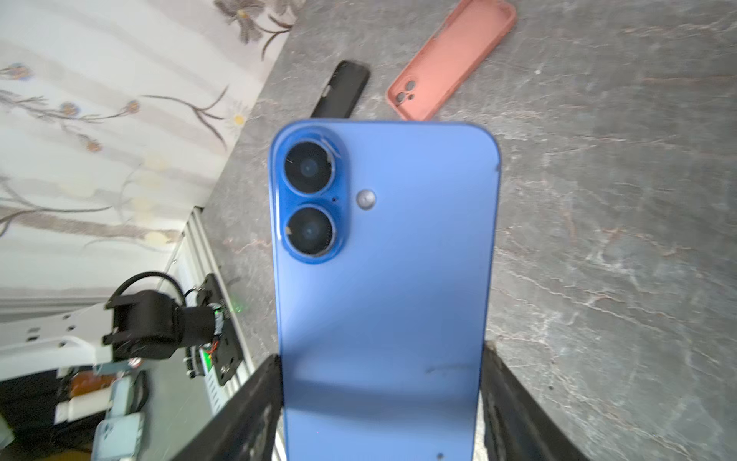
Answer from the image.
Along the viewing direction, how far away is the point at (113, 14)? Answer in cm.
43.1 cm
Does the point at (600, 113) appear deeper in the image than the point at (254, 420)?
yes
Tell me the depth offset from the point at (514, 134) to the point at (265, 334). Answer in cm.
15.9 cm
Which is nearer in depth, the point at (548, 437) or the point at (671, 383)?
the point at (548, 437)
